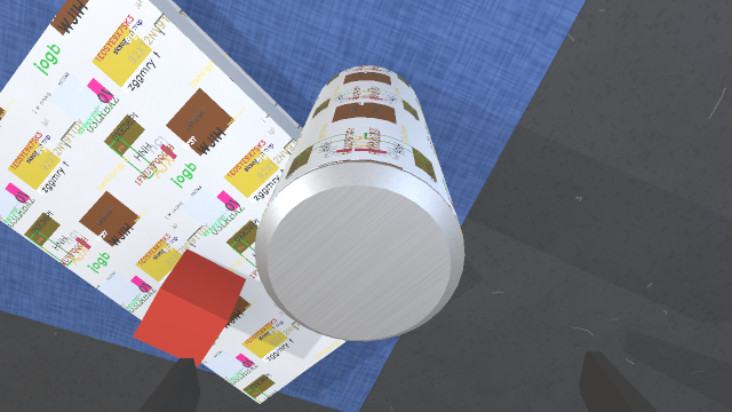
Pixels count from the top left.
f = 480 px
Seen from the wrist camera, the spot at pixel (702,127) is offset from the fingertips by 6 inches right.
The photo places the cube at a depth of 9 inches.
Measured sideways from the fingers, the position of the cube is 3 inches left.
